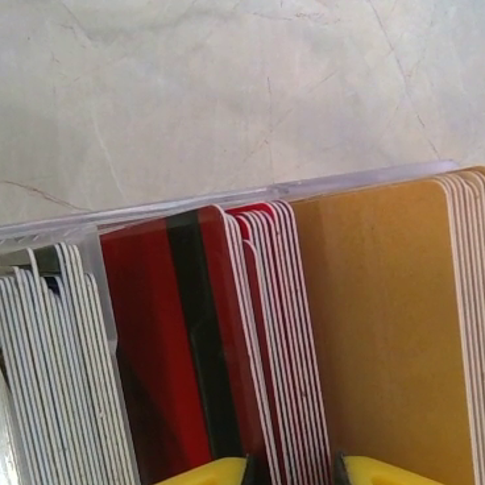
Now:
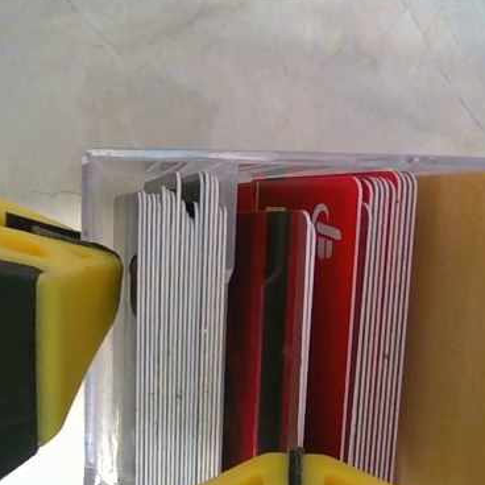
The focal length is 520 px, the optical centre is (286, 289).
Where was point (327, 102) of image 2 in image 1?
[308, 127]
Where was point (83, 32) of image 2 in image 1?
[52, 8]
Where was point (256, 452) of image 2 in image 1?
moved
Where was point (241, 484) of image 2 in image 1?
on the gripper
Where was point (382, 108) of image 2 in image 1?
[361, 142]
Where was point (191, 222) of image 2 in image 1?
moved
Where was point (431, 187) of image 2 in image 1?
moved
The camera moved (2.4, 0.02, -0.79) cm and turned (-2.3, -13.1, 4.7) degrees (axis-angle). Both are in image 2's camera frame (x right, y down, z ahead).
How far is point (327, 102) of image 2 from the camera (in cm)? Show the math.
Match in image 1: (308, 127)
Lens distortion: small
With the camera's turn undone = (308, 127) rotated by (2.3, 13.1, -4.7) degrees = (416, 91)
Disparity in x = 416 - 327 = 89 px
Pixels from centre = 416 - 286 = 130 px
Depth = (focal length * move right - pixels from centre * move ahead) / disparity = (520 * 2.4 - 130 * (-0.79)) / 89 = (1248 - (-102.7)) / 89 = 1350.7 / 89 = 15.2 cm
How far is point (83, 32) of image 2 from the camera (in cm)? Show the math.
Match in image 1: (52, 8)
Lens distortion: small
With the camera's turn undone = (52, 8) rotated by (2.3, 13.1, -4.7) degrees = (159, 18)
Disparity in x = 159 - 83 = 76 px
Pixels from centre = 159 - 286 = -127 px
Depth = (focal length * move right - pixels from centre * move ahead) / disparity = (520 * 2.4 - (-127) * (-0.79)) / 76 = (1248 - 100.33) / 76 = 1147.67 / 76 = 15.1 cm
